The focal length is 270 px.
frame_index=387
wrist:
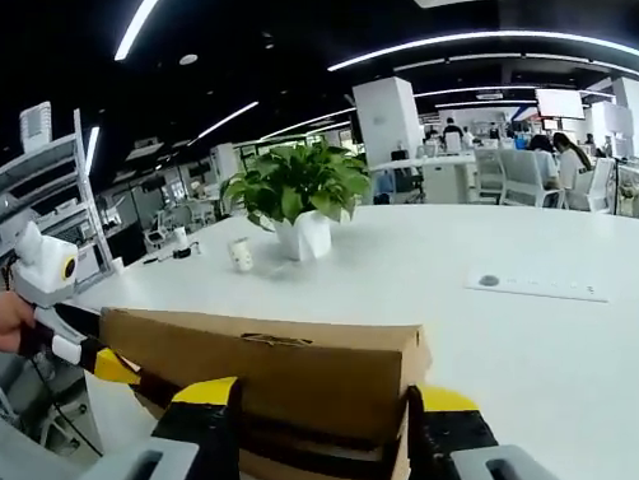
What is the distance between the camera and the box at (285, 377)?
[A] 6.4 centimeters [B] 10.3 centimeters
B
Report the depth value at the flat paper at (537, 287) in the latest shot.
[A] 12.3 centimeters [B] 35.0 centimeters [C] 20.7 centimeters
B
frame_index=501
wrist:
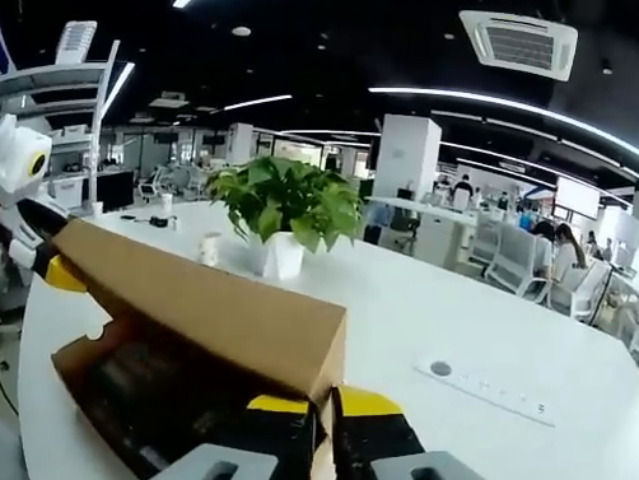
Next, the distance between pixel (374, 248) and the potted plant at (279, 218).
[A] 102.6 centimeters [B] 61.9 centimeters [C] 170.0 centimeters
B
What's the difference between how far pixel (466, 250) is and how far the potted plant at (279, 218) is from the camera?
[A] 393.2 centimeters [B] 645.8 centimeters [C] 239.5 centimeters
C
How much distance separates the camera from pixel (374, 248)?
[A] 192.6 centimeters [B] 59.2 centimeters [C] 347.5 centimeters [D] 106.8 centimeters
D
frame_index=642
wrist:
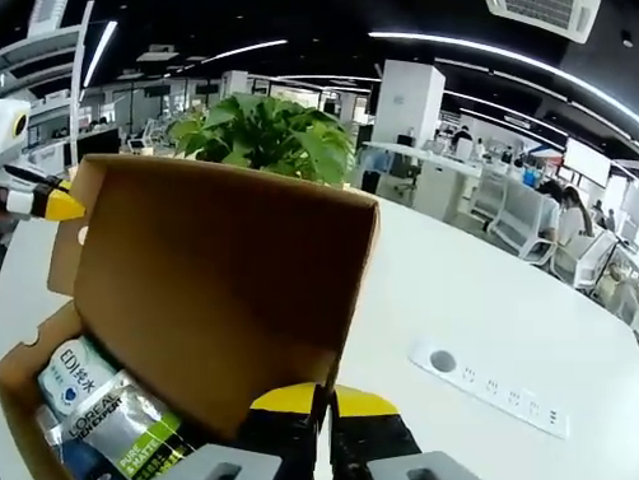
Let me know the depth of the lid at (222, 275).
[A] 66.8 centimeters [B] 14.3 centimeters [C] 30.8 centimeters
B
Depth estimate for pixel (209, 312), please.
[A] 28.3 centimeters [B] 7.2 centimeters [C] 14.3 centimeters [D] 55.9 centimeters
C
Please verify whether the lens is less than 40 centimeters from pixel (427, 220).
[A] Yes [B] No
B
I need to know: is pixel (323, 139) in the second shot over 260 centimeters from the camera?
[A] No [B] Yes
B
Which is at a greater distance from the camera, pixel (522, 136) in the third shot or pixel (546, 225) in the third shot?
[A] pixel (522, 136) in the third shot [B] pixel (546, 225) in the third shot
A
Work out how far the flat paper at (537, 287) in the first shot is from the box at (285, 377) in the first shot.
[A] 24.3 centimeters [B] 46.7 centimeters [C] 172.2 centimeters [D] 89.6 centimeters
B
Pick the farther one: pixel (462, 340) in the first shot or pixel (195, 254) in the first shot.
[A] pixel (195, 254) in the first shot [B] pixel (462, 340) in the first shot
A
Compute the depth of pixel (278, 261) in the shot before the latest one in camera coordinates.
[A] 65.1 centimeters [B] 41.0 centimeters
A
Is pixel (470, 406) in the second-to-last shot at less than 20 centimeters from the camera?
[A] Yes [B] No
B
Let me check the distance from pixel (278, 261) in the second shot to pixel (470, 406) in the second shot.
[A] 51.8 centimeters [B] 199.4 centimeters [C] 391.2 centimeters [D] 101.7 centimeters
A
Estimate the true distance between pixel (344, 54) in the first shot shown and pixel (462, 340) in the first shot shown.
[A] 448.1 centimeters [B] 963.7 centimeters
A
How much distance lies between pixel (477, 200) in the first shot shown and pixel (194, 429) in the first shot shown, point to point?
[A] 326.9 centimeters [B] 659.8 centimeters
A
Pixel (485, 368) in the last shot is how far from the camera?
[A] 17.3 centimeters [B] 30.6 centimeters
B
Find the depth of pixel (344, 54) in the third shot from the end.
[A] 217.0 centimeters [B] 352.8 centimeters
B
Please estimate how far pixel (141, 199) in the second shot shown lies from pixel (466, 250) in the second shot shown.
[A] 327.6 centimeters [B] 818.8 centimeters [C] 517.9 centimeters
C
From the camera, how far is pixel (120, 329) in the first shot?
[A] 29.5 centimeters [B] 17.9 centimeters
B
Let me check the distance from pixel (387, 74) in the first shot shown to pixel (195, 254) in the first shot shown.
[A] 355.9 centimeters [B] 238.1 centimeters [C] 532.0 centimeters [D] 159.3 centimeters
C
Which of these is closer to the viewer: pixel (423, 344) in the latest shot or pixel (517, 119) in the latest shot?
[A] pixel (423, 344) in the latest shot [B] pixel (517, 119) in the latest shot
A
